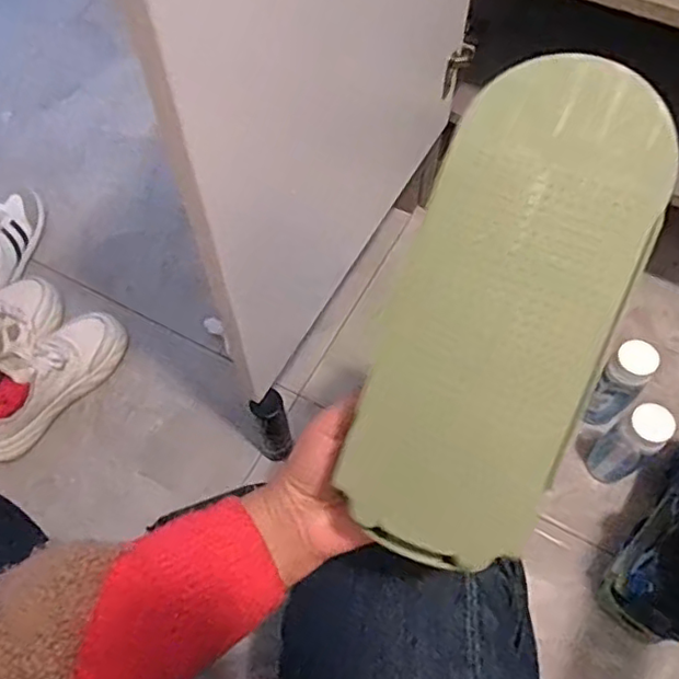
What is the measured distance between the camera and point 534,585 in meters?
0.808

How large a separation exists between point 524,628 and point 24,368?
0.648m

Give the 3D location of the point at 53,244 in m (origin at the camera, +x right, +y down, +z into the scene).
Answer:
(-0.454, -0.150, 1.028)

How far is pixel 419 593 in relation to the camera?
0.430 m

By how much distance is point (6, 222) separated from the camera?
3.258ft

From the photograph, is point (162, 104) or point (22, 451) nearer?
point (162, 104)

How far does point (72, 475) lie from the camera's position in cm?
86.1

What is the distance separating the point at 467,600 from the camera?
426 mm

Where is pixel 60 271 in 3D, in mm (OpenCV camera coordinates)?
(-438, -107, 1019)

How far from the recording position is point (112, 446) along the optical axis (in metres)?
0.879

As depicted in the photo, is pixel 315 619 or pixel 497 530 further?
pixel 315 619

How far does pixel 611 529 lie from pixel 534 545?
0.093 metres

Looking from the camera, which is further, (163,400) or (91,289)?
(91,289)

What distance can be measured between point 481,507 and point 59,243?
0.912 meters

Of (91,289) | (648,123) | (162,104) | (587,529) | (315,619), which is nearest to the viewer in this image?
(648,123)

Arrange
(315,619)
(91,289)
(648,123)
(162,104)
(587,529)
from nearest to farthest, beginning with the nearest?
(648,123) < (162,104) < (315,619) < (587,529) < (91,289)

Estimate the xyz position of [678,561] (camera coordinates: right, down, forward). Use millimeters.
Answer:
(331, 218, 656)

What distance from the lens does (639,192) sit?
291 mm

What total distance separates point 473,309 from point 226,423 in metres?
0.642

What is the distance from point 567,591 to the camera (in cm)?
80.4

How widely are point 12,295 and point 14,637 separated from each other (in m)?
0.745

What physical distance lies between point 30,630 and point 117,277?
2.688ft

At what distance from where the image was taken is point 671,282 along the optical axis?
3.243 ft
